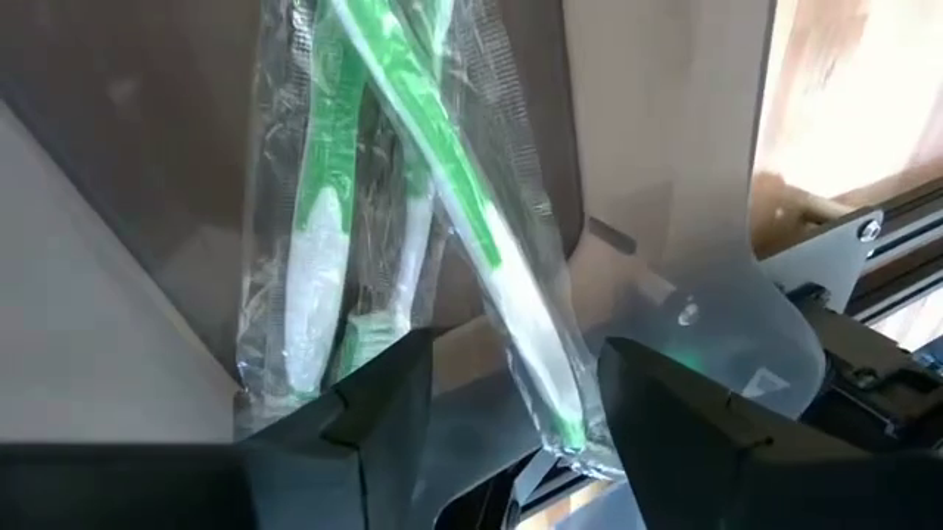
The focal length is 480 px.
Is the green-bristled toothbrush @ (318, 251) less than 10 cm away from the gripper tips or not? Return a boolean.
true
